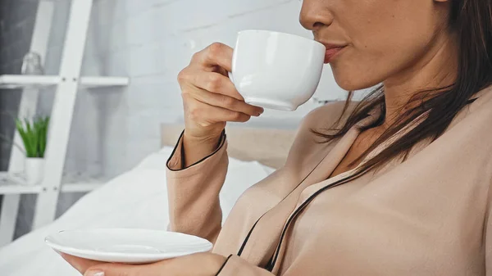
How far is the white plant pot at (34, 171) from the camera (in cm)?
227.9
